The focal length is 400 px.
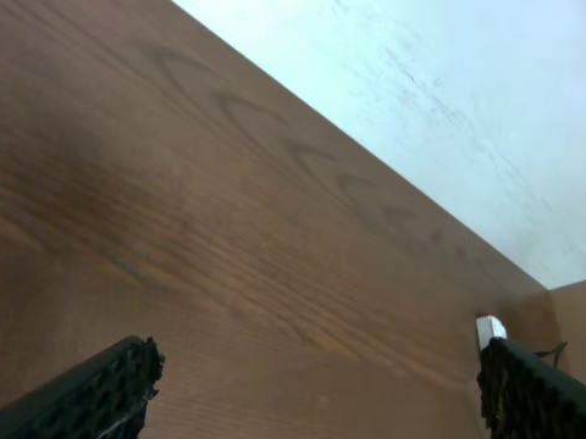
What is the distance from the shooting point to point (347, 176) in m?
0.598

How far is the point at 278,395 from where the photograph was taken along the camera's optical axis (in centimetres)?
38.0

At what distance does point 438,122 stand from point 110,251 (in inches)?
19.68

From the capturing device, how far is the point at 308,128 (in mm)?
581

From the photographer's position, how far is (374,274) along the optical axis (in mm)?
549

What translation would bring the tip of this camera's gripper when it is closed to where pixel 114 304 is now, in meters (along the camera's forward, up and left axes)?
(0.225, -0.033, 0.145)

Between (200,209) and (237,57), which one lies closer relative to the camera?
(200,209)

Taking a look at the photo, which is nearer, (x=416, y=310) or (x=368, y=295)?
(x=368, y=295)

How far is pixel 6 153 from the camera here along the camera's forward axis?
0.313 metres

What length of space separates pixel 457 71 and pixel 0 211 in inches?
21.02

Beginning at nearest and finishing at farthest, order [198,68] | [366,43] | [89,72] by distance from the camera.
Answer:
[89,72], [198,68], [366,43]

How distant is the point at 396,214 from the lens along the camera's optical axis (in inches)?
25.69

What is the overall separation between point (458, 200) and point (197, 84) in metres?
0.536

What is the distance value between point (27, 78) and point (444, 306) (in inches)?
24.23

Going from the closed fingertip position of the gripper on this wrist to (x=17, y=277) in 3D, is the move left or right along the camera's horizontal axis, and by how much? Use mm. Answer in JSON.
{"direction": "left", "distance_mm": 196}

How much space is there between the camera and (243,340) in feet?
1.244

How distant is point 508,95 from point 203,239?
475 mm

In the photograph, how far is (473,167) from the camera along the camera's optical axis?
68.1 cm

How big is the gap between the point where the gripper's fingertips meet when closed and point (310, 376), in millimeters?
343

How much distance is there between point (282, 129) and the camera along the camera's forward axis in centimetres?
54.1

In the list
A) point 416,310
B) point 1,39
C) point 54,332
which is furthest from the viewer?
point 416,310

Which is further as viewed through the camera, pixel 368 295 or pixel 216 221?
pixel 368 295

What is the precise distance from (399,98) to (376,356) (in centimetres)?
36.6

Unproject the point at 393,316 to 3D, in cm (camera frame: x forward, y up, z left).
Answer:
(54.1, -13.4, -14.0)

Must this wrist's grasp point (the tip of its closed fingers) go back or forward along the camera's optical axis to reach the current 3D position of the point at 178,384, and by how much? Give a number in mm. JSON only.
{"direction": "forward", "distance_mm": 231}

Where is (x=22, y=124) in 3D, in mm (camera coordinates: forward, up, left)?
(329, 75, 214)

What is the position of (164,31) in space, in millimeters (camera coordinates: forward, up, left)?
(468, 218, 148)
